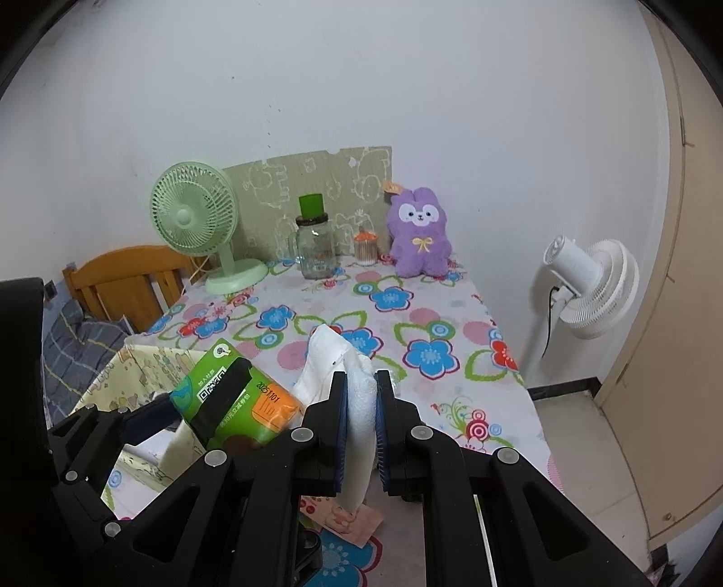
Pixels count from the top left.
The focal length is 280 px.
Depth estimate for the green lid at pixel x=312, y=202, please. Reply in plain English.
The green lid at pixel x=312, y=202 lies at roughly 0.55 metres from the camera.

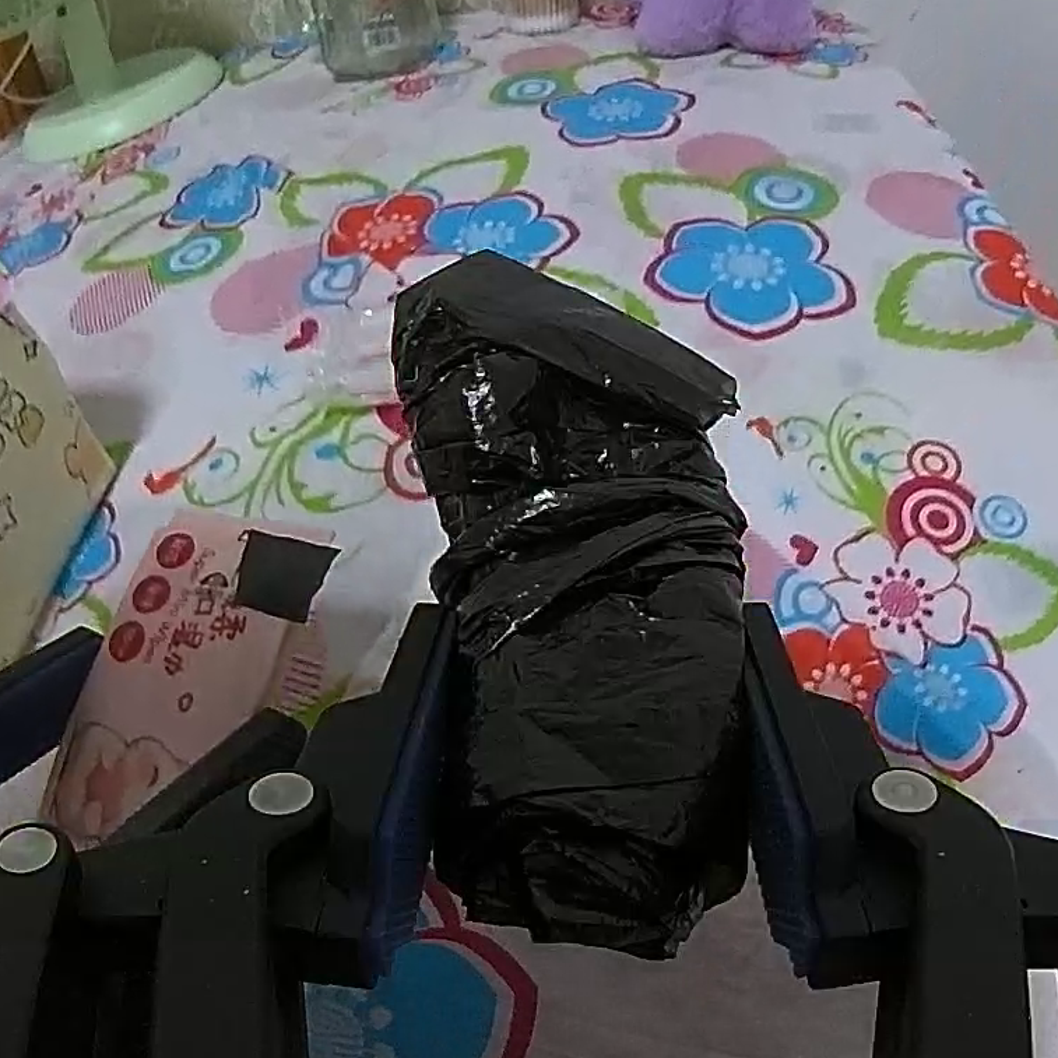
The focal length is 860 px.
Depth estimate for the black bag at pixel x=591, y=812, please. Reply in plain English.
The black bag at pixel x=591, y=812 lies at roughly 0.08 metres from the camera.

